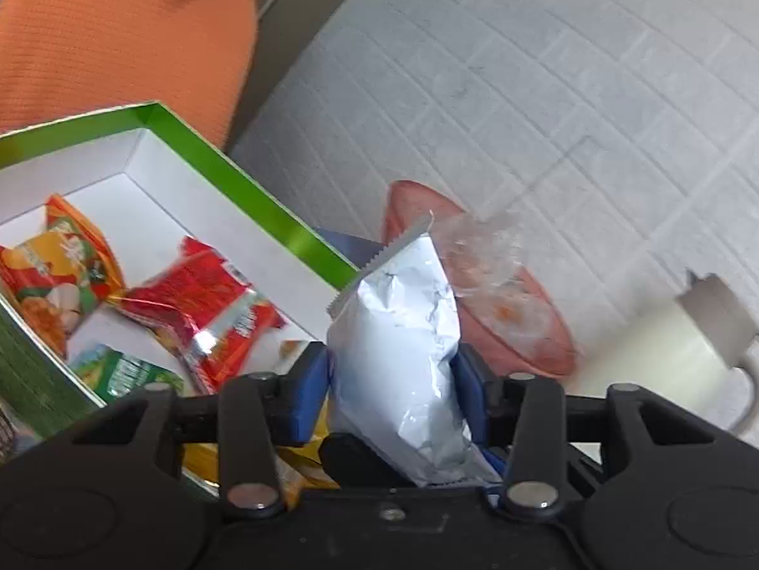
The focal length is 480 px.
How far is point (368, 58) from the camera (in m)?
0.835
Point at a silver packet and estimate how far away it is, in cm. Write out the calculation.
Position in the image: (400, 357)
Endpoints: (332, 385), (455, 354)
Apparent span = sqrt((455 - 332)^2 + (385 - 354)^2) = 127 px
Actual span ≈ 3.5 cm
Distance = focal length * actual span / apparent span = 480 * 3.5 / 127 = 13.2 cm
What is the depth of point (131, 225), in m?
0.294
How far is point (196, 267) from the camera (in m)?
0.270
